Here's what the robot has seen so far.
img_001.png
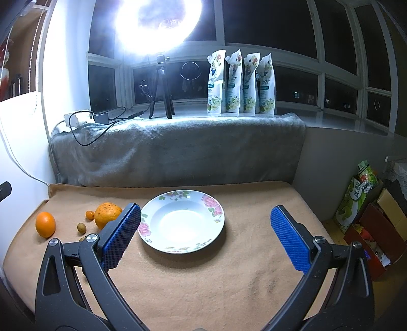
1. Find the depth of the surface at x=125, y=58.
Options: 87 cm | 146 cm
87 cm
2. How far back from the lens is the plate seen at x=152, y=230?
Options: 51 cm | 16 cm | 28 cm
28 cm
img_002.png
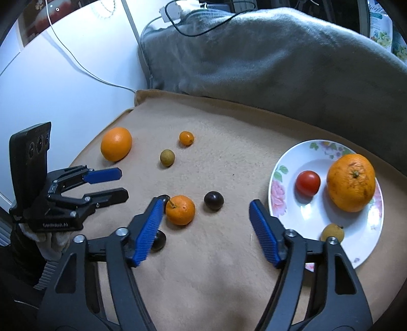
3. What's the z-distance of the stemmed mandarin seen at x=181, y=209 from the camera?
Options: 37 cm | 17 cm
17 cm
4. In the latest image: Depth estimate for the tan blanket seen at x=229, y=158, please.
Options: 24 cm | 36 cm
24 cm
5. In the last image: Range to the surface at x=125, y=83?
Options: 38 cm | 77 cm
38 cm
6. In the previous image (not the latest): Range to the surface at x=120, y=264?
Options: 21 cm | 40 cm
21 cm
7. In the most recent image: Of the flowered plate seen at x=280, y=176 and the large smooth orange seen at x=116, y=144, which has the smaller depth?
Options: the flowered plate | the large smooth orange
the flowered plate
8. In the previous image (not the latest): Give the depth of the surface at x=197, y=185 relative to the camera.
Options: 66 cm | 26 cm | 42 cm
42 cm
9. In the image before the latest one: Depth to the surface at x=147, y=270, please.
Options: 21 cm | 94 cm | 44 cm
21 cm
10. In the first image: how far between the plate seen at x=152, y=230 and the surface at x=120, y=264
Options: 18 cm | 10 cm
10 cm
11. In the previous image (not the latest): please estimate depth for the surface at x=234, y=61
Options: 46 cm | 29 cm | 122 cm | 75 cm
46 cm
